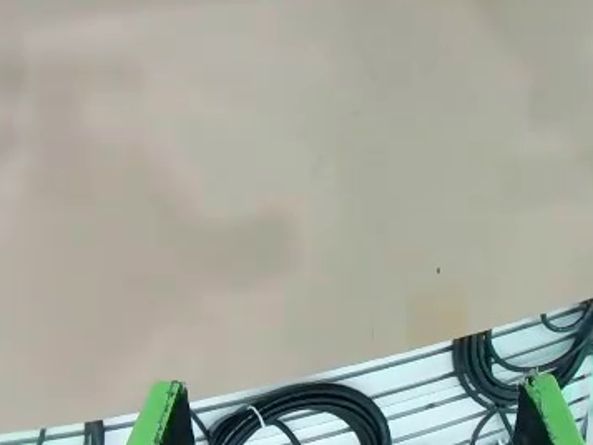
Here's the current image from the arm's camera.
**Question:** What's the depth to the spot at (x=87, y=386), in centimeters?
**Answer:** 33.9 cm

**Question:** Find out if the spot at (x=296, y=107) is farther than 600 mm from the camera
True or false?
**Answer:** false

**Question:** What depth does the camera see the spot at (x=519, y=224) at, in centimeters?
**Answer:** 37.7 cm

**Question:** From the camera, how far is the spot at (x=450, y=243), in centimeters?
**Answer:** 36.9 cm

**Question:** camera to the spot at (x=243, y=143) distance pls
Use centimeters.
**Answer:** 32.6 cm

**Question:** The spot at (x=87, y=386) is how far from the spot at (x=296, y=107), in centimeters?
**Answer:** 20.6 cm

